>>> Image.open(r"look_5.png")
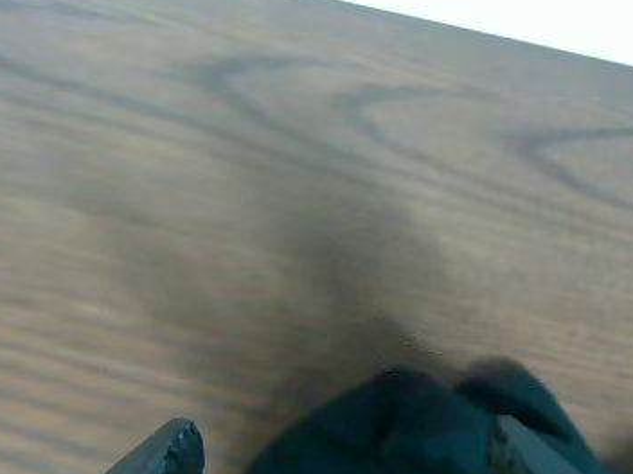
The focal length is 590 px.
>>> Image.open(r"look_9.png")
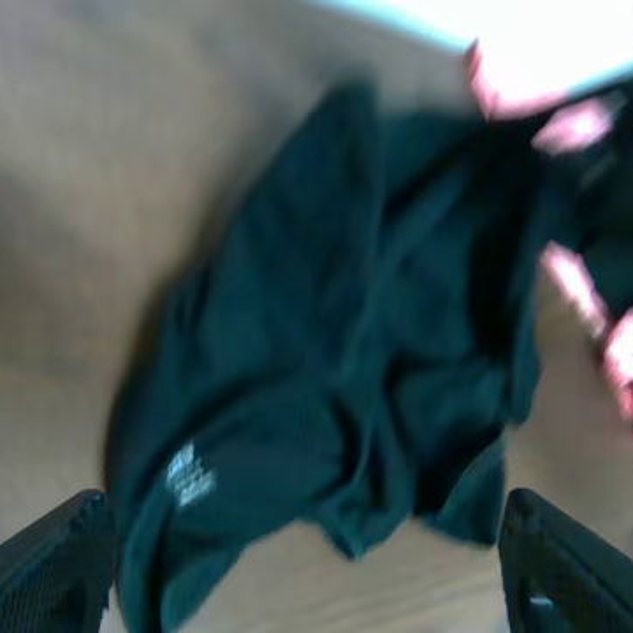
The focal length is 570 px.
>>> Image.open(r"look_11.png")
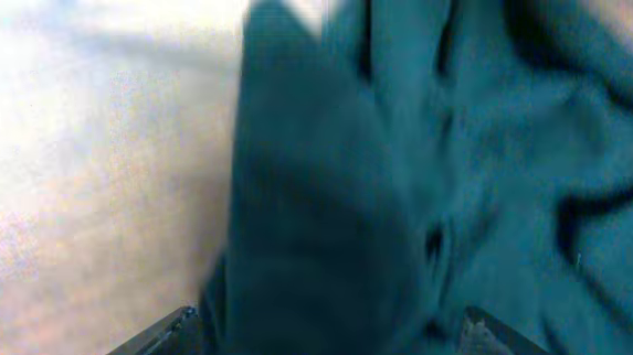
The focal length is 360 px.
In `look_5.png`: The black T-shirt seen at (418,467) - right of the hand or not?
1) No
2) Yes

2

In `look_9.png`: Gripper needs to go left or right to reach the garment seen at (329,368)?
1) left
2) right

2

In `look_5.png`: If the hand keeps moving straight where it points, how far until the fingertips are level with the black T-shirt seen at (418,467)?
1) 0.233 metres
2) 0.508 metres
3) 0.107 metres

3

